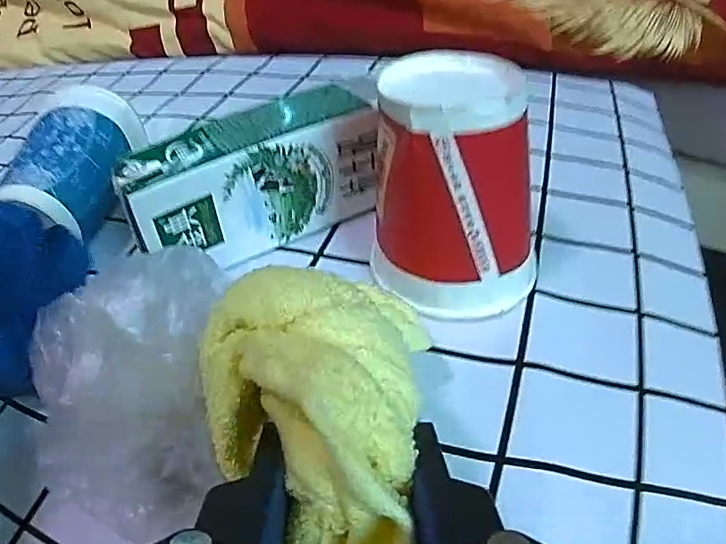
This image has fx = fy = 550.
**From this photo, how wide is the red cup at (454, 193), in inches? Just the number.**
2.1

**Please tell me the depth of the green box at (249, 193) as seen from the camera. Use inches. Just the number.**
8.6

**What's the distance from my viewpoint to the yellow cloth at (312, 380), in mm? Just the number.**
99

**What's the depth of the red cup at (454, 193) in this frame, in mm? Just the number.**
171

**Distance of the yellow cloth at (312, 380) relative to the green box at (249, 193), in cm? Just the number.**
13.7

